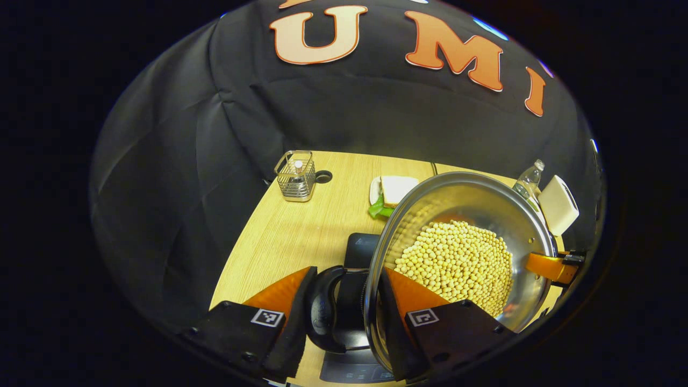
The picture puts the bowl at (459, 262) at a depth of 14 centimetres.
The distance between the lens and the spot at pixel (382, 121) is 48 centimetres.
Of the spot at pixel (471, 164) and the steel pot at (473, 199), the shallower in depth is the steel pot at (473, 199).
